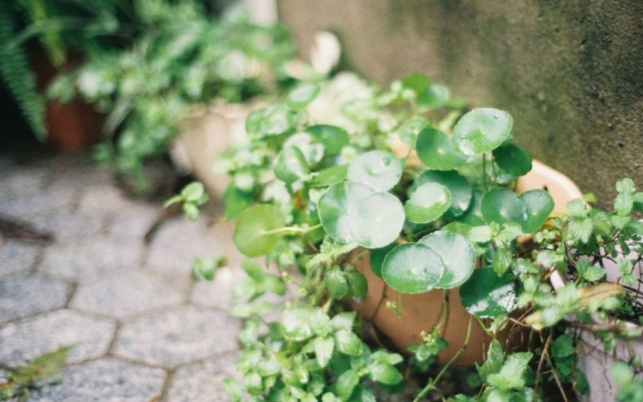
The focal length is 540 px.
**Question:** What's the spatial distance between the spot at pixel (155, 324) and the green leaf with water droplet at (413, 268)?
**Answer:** approximately 35.9cm

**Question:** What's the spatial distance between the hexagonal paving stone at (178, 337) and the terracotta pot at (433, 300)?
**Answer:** approximately 31.0cm

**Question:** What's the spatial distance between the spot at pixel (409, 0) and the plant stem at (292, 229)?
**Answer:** approximately 44.1cm

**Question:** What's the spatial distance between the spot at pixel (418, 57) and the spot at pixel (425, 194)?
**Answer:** approximately 37.5cm

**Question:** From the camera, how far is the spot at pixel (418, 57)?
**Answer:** approximately 77.0cm

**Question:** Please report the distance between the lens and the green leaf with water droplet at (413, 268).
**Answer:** approximately 42.5cm

